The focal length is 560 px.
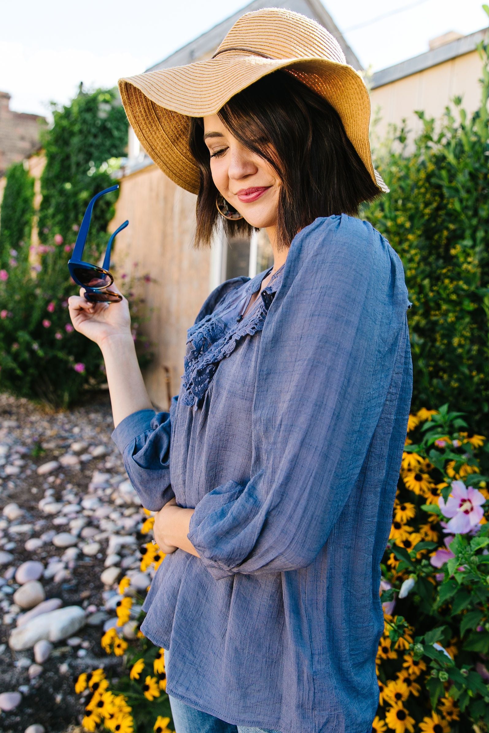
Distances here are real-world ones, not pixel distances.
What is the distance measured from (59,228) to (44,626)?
721 cm

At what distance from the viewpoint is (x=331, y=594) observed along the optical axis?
84 cm

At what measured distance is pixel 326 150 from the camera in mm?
1019

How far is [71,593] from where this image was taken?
310cm

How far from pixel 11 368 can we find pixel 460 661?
5146 millimetres

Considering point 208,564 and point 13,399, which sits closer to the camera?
point 208,564

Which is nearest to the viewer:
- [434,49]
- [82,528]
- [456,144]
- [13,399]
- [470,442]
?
[470,442]

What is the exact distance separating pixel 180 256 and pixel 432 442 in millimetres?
4185

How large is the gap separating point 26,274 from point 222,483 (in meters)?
5.98

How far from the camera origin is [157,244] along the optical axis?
6044 mm

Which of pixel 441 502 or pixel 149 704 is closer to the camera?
pixel 441 502

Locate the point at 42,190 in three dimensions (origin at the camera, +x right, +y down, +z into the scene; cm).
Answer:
(-347, -305, 966)

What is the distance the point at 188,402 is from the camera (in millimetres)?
1070

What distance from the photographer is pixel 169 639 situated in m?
1.06

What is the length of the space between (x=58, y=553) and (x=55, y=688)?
3.67 feet

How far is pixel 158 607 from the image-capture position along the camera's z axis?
1.11 meters

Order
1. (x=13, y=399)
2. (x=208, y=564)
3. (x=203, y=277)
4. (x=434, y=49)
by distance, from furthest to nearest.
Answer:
1. (x=13, y=399)
2. (x=203, y=277)
3. (x=434, y=49)
4. (x=208, y=564)

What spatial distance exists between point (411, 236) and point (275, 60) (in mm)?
1734

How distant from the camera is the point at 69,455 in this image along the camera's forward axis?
485 centimetres

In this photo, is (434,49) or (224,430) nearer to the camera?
(224,430)

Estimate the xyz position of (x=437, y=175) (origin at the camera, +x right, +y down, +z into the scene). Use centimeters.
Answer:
(90, -89, 257)

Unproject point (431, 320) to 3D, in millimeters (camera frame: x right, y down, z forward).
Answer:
(866, -214, 2556)

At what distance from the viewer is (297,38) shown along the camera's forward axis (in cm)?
99
